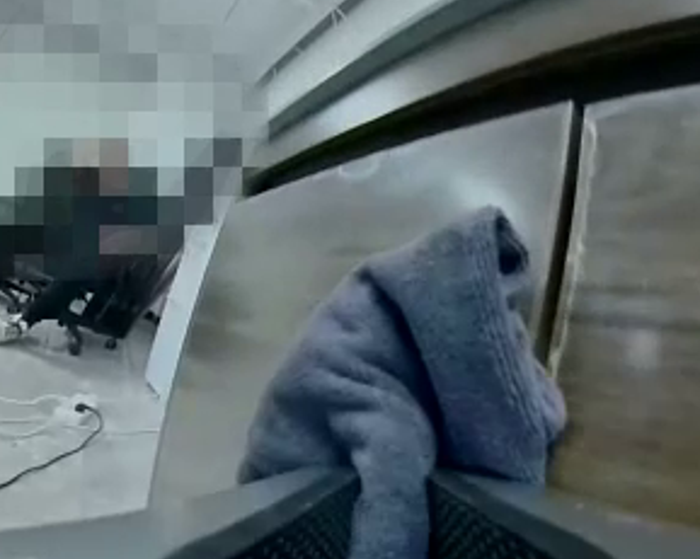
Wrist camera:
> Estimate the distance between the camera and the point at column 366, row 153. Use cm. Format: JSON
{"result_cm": 22.3}
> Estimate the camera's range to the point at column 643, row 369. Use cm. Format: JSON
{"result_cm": 6.7}
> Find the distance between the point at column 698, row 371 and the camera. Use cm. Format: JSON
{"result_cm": 5.6}
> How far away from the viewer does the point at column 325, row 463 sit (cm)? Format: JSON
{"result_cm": 10.7}
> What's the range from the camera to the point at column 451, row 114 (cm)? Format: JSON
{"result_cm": 16.6}
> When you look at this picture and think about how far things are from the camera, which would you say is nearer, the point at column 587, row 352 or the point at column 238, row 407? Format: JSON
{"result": "point at column 587, row 352"}
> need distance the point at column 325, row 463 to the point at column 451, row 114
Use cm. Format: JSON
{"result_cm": 16.2}
